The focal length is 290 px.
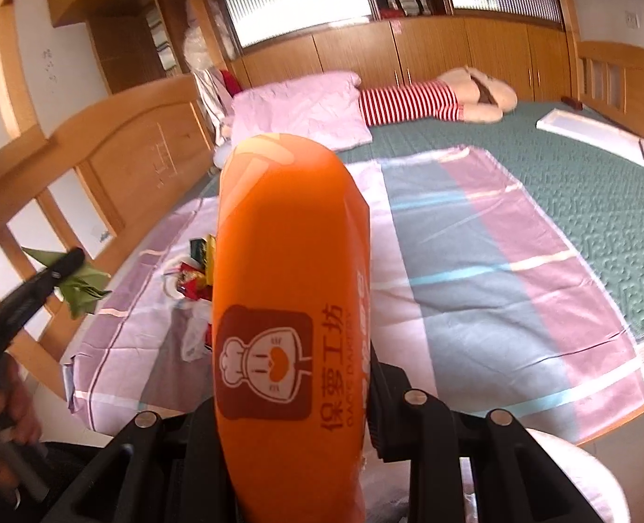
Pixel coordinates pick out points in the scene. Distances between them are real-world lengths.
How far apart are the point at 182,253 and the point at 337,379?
657 mm

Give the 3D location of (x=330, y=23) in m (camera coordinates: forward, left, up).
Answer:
(1.085, -0.040, 1.204)

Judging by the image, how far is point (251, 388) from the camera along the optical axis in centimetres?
6.0

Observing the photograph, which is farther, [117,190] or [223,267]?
[117,190]

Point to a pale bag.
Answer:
(576, 482)

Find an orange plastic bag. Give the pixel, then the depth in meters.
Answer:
[286, 267], 0.068 meters

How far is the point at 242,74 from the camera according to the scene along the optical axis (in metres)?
1.252

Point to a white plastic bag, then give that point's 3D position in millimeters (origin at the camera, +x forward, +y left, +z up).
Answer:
[194, 337], at (409, 199, -117)

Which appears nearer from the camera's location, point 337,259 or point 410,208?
point 337,259

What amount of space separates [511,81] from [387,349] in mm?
1592

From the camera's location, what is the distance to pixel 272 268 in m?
0.067

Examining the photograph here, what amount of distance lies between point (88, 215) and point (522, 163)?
109.6 centimetres

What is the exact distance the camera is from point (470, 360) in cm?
27.0

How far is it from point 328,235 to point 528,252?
1.379ft

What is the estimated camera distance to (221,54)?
113.8 cm

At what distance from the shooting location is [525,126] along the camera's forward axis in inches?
30.56

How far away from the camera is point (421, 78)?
1.168 metres

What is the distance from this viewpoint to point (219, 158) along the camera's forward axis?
1.062m

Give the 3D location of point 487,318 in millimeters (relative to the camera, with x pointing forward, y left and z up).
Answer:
(301, -200, -67)

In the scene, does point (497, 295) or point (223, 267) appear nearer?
point (223, 267)

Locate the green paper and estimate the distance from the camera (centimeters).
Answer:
(84, 286), 18.1 centimeters
